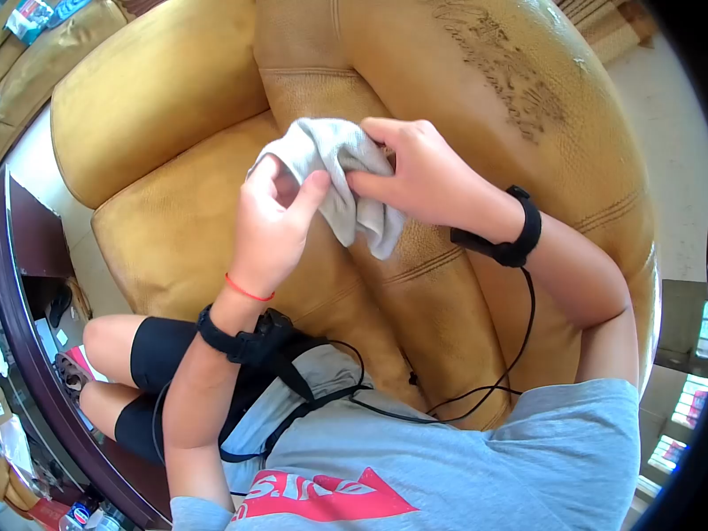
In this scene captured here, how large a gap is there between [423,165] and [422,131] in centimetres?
3.1

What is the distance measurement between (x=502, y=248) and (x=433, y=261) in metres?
0.24

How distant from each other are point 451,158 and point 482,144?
0.390ft

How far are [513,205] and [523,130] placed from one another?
113 mm

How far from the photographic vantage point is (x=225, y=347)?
225 millimetres

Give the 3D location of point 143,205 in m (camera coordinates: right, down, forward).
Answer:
(-0.459, -0.133, 0.454)

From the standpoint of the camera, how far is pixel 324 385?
42.3 centimetres

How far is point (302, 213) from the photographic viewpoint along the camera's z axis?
0.22 metres

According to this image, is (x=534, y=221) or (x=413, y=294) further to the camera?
(x=413, y=294)

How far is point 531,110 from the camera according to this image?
8.20 inches

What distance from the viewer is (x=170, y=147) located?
0.48 m

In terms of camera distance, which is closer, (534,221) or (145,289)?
(534,221)

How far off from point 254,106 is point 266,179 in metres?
0.47

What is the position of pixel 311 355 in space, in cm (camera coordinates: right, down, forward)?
(-6.9, 15.3, 44.0)

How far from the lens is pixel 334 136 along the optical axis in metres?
0.22

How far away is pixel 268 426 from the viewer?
0.36 m

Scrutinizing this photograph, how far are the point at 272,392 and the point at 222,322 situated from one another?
0.714ft

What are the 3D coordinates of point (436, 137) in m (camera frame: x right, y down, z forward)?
(0.071, -0.103, 0.198)

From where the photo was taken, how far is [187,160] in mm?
495

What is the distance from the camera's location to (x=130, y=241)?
1.468 ft
